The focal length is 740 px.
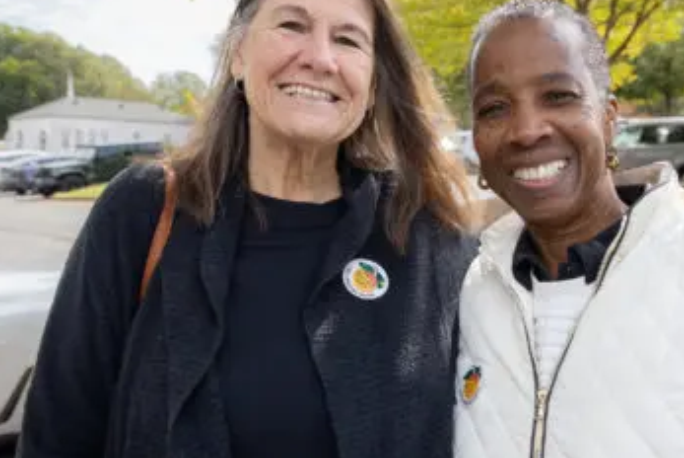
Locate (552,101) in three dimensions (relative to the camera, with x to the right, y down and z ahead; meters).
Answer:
(0.49, -0.30, 1.68)

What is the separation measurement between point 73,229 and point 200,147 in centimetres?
1780

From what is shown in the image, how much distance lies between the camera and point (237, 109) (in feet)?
7.07

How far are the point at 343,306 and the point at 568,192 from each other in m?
0.59

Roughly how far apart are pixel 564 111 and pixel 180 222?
3.11ft

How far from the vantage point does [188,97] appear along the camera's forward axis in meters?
2.74

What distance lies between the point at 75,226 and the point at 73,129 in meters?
62.0

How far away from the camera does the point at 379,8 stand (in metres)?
2.09

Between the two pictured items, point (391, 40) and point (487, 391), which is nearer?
point (487, 391)

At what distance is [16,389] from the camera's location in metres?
4.53

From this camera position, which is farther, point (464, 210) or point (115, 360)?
point (464, 210)

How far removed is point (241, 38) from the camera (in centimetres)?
204

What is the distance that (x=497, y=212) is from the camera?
1305 cm

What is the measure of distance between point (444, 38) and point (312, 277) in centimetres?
1174

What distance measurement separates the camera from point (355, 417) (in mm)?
1599

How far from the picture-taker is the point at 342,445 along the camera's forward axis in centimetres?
158

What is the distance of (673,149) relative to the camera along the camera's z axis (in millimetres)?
15289

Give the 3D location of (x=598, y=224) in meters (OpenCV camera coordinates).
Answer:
(0.61, -0.01, 1.71)

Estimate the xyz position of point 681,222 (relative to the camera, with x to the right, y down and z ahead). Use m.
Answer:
(0.72, -0.01, 1.49)

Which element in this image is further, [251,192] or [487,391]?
[251,192]

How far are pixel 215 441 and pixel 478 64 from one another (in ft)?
3.42
